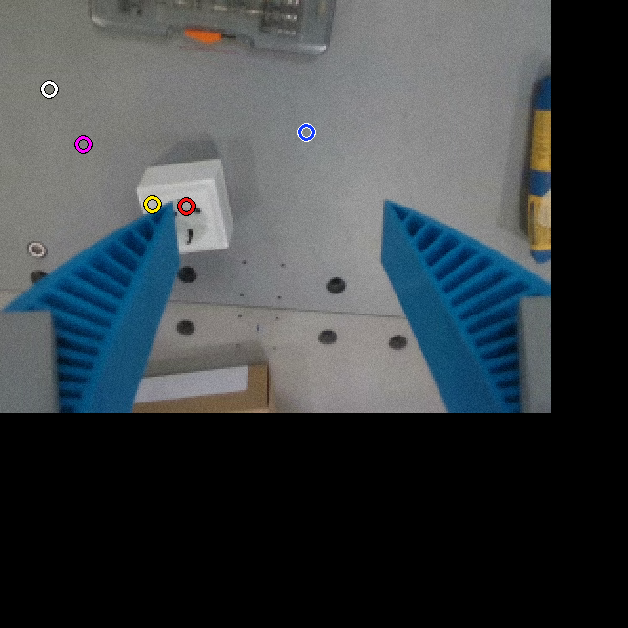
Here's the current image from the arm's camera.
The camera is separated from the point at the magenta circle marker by 42.8 centimetres.
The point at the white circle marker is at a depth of 40.8 centimetres.
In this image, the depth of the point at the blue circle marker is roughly 42.6 centimetres.
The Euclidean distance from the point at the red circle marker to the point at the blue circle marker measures 11.4 centimetres.
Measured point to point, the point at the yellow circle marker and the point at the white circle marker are 12.1 centimetres apart.
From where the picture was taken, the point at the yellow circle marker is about 40.2 centimetres away.
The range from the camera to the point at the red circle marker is 41.6 centimetres.
